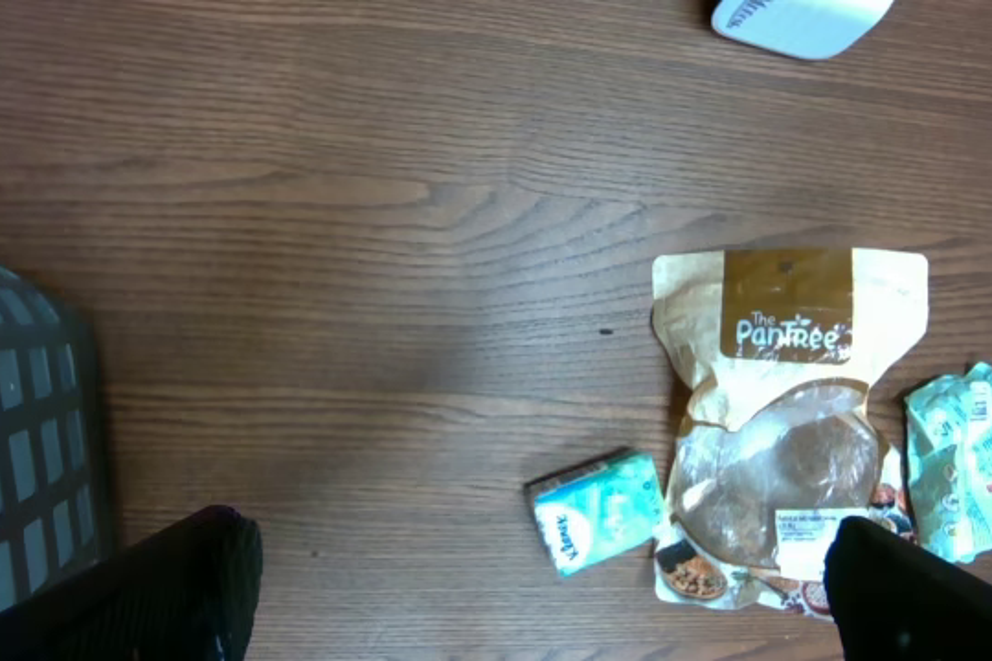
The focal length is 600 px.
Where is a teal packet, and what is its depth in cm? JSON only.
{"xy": [965, 492], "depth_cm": 39.0}
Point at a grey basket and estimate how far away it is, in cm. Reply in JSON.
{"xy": [30, 535], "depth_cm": 23.2}
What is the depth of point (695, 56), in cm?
37.2
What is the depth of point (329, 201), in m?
0.339
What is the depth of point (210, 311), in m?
0.331
